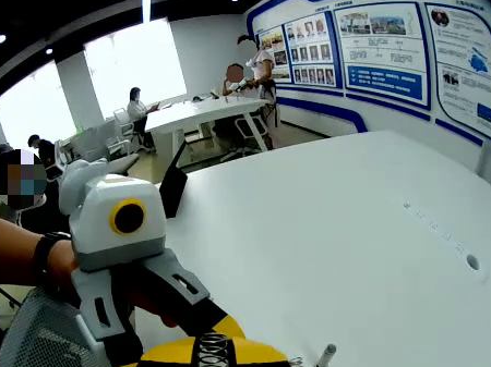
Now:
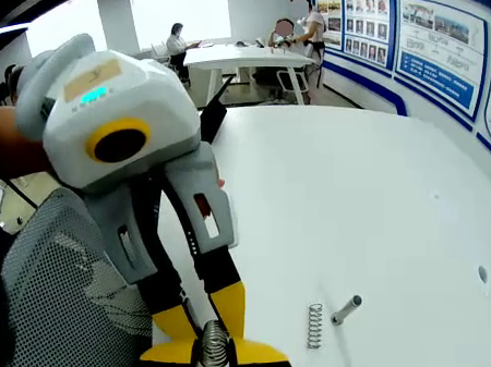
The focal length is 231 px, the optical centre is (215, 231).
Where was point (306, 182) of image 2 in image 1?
[270, 236]
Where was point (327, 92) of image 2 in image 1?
[287, 127]
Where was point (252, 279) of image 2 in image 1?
hidden
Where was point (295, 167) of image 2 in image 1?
[258, 222]
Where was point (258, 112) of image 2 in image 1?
[218, 171]
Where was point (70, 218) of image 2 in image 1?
[49, 315]
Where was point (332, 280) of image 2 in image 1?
[310, 329]
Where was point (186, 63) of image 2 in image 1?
[148, 129]
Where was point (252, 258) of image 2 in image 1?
hidden
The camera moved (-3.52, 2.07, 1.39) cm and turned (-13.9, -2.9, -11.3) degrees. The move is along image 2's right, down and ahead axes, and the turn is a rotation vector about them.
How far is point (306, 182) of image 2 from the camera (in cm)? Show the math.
Match in image 1: (270, 236)
Lens distortion: too large to triangulate
Estimated depth ≈ 38.5 cm
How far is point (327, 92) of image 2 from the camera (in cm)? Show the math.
Match in image 1: (287, 127)
Lens distortion: too large to triangulate
Estimated depth ≈ 283.4 cm
